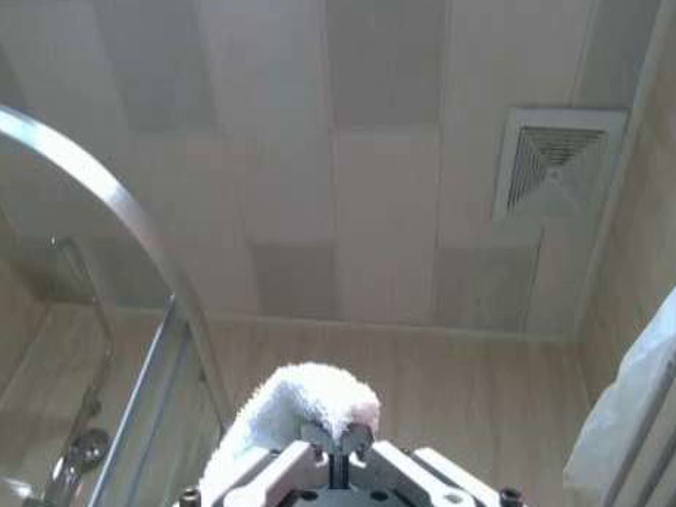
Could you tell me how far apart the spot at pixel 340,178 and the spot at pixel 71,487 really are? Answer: 1.08 metres
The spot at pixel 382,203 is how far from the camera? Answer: 1.47 metres
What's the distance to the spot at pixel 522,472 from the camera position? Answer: 1.38 metres
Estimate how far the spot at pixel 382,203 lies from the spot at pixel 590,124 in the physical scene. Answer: 0.56 metres
